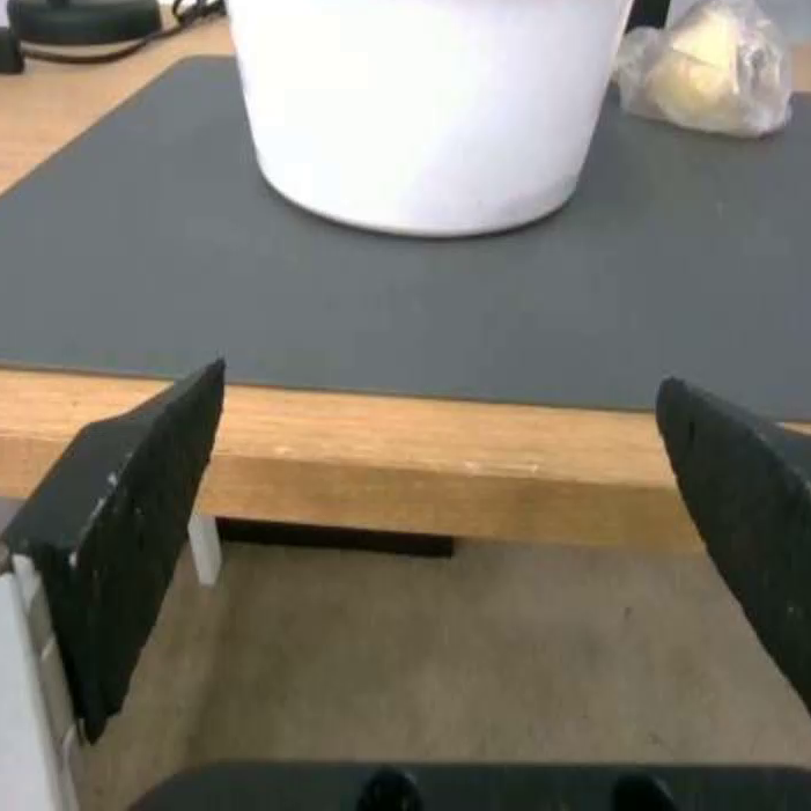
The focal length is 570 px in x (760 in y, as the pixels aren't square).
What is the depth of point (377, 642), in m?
1.04
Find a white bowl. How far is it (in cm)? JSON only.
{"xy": [428, 107], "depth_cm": 22.7}
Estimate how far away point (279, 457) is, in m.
0.17
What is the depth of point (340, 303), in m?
0.23
